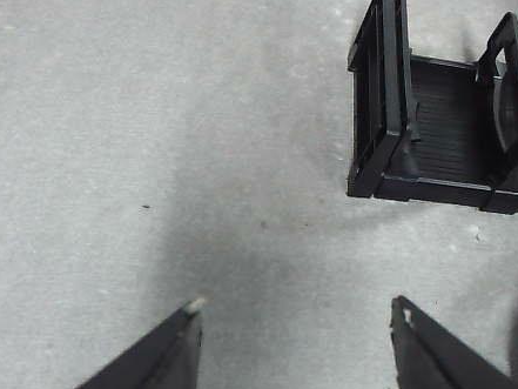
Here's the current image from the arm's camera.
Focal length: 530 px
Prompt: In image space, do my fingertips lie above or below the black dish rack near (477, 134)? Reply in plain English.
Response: In the picture, the fingertips are below the black dish rack near (477, 134).

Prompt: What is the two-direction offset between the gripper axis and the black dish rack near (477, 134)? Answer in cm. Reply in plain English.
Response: Move the gripper 13.1 cm right and 3.0 cm down.

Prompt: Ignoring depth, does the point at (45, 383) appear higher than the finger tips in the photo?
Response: No.

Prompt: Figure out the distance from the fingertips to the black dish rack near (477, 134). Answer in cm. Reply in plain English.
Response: Something like 30.7 cm.

